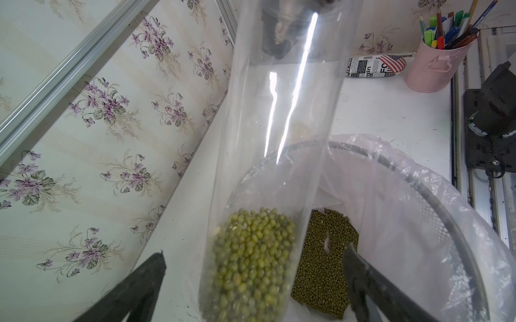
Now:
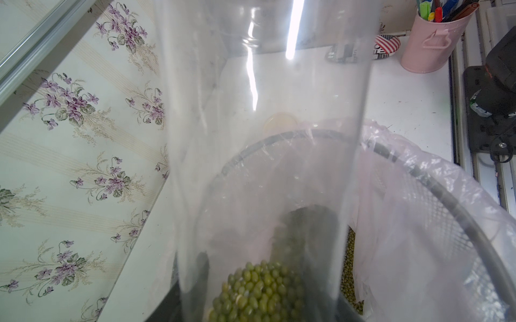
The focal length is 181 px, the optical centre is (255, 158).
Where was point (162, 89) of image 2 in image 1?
[184, 94]
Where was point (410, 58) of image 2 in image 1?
[414, 78]
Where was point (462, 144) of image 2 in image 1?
[460, 160]
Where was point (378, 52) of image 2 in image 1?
[385, 71]
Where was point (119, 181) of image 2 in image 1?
[140, 177]
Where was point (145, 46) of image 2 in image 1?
[171, 54]
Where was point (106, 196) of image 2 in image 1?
[128, 190]
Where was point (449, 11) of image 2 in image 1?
[450, 39]
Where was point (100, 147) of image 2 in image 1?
[127, 144]
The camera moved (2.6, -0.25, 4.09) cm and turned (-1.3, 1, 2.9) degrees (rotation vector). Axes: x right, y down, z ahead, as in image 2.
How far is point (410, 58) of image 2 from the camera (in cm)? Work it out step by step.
Same point in image 1: (414, 78)
Lens distortion: small, but non-square pixels can throw off triangulation
Estimated depth ~ 43.7 cm
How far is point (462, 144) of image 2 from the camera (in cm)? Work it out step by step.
Same point in image 1: (460, 160)
Lens distortion: small
Without the rotation = (460, 160) rotated by (1.3, -1, -2.9) degrees = (453, 146)
Parallax in x = 453 - 462 = -9 px, too small to triangulate
Estimated depth ~ 35.4 cm
